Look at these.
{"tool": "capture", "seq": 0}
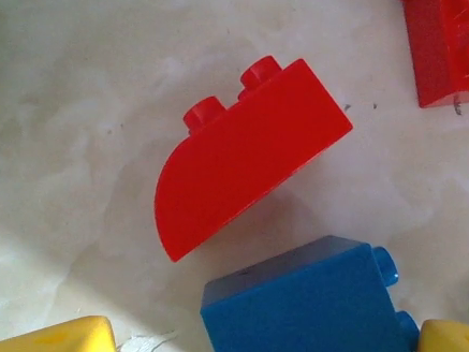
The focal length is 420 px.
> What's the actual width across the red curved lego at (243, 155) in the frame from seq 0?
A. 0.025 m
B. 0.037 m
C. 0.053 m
A
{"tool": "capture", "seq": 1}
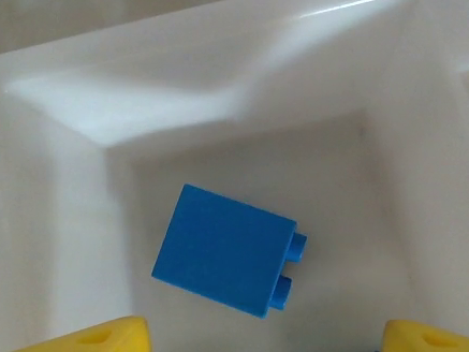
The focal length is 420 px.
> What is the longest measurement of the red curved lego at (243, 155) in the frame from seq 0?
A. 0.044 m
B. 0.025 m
A
